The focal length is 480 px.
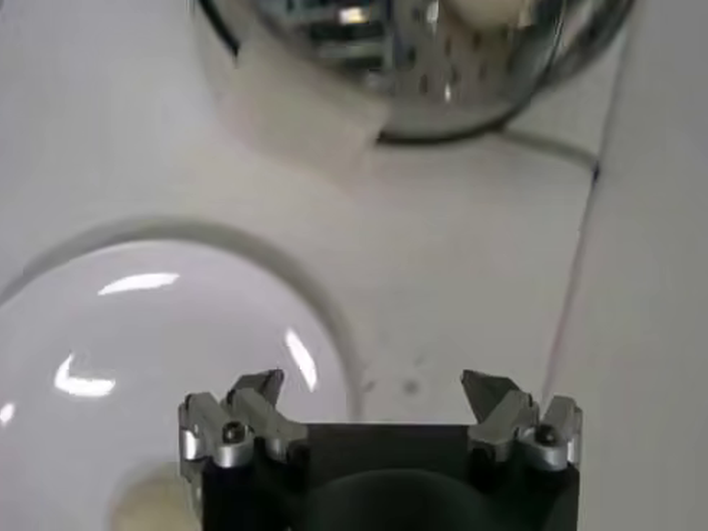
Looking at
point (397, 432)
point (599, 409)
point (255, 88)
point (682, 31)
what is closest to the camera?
point (397, 432)

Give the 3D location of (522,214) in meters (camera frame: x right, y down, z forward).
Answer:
(0.185, -0.056, 0.525)

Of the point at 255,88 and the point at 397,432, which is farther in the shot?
the point at 255,88

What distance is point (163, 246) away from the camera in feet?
1.270

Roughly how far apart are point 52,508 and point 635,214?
593 mm

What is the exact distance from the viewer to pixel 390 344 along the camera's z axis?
1.534ft

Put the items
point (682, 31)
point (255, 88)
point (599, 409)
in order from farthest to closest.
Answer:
point (682, 31)
point (599, 409)
point (255, 88)

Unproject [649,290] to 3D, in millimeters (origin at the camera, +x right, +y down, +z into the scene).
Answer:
(275, 23, 443)

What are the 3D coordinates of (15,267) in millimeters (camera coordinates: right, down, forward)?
(-273, 2, 380)

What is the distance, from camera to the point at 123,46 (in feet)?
1.367

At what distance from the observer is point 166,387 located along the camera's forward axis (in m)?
0.399

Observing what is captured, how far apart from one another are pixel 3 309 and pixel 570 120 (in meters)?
0.583

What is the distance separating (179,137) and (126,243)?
10.9 centimetres

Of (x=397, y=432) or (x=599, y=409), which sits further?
(x=599, y=409)

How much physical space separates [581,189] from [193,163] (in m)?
0.425

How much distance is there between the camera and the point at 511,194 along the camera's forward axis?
52.2 cm

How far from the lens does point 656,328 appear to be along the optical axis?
42.3 cm

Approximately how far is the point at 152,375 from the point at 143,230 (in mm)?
124

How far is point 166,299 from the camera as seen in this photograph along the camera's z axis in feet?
1.303

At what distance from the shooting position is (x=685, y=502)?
35.0cm

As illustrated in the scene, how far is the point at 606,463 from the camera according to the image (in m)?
0.424

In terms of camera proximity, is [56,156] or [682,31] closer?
[56,156]

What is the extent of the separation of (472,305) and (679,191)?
0.220m
